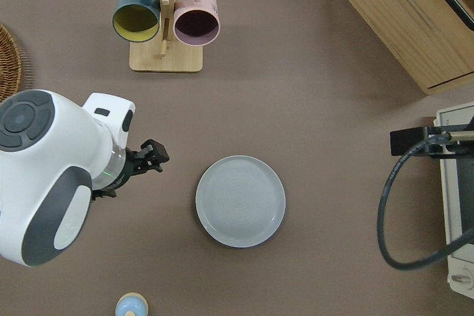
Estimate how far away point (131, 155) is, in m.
0.595
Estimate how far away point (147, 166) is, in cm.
64.7
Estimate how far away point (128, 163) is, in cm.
57.6
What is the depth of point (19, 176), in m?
0.388
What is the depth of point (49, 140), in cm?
38.9
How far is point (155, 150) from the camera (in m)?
0.614
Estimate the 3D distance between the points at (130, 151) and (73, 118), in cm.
19.0
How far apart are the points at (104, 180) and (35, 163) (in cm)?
14.0
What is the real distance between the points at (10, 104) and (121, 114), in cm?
16.1
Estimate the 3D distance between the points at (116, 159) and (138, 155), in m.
0.103
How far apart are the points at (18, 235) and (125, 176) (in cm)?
20.2
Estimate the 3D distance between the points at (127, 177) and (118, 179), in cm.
2.0
